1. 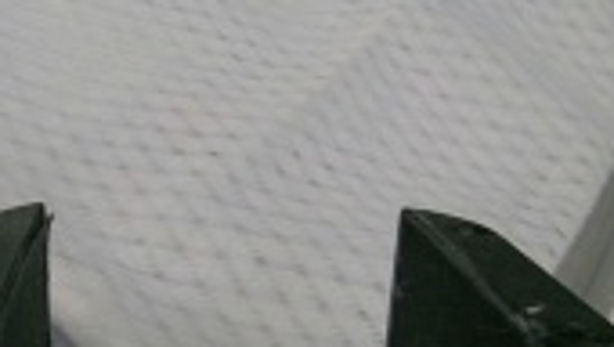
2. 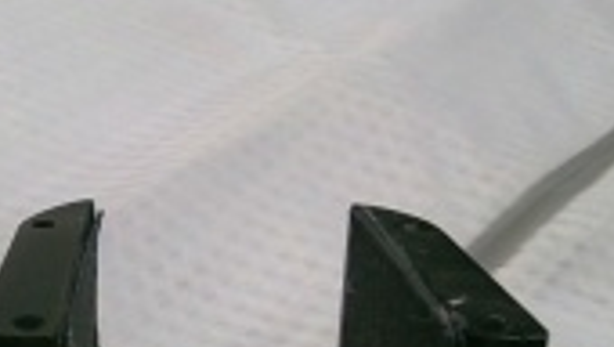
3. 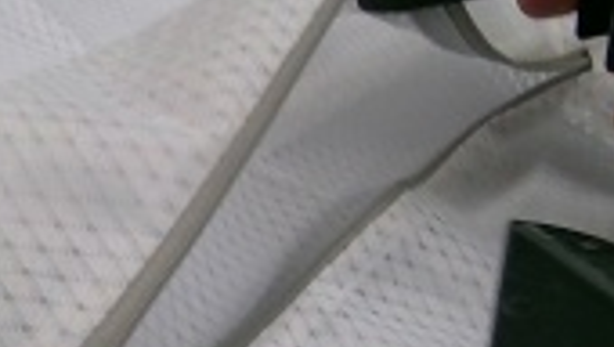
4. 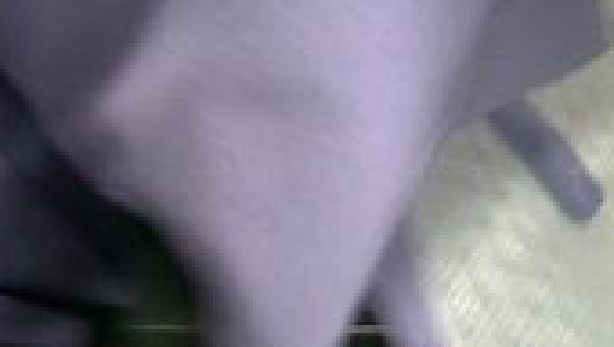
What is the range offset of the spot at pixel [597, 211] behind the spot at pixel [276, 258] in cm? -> The spot at pixel [597, 211] is 7.7 cm farther back.
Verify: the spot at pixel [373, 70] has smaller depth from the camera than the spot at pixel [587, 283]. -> Yes
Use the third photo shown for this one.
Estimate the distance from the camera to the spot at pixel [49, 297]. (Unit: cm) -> Maybe 15.5 cm.
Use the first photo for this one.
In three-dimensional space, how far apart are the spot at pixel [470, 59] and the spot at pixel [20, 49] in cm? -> Straight line: 10.9 cm.
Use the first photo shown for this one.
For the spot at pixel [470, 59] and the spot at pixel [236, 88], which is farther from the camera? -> The more distant is the spot at pixel [470, 59].
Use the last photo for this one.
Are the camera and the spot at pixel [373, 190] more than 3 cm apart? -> Yes
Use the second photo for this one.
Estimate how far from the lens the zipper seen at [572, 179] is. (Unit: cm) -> Approximately 26.3 cm.
